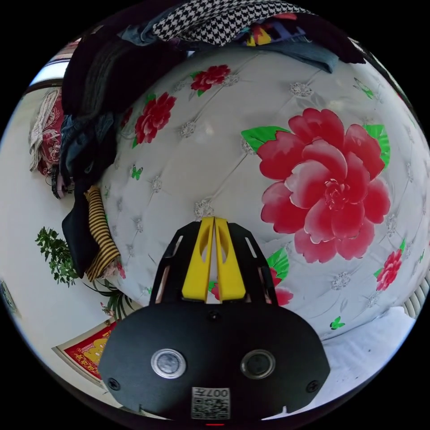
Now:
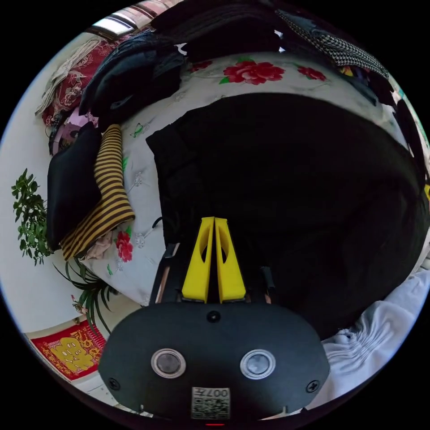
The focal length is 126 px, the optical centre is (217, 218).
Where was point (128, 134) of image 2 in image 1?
[104, 194]
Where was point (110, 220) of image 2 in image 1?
[109, 257]
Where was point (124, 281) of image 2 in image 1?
[127, 289]
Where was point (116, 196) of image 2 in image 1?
[107, 244]
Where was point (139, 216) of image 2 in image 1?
[123, 254]
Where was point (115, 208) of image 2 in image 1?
[109, 251]
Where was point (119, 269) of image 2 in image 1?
[123, 282]
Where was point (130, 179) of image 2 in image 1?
[113, 230]
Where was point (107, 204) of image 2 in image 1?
[104, 250]
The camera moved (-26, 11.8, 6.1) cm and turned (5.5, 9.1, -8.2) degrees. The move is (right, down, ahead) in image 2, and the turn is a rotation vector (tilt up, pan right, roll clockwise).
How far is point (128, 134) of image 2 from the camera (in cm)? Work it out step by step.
In image 1: (104, 194)
Lens distortion: too large to triangulate
Estimated depth ≈ 28.1 cm
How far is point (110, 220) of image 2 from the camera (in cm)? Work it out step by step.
In image 1: (109, 257)
Lens distortion: too large to triangulate
Estimated depth ≈ 22.3 cm
